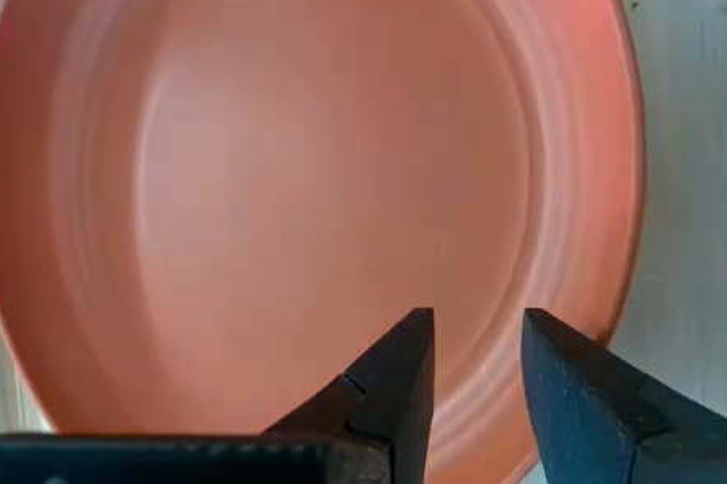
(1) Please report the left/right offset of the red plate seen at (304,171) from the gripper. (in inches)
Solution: Left 2.0 in.
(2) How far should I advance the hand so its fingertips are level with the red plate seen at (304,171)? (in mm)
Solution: 57 mm.
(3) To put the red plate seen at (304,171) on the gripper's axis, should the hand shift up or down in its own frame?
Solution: Up.
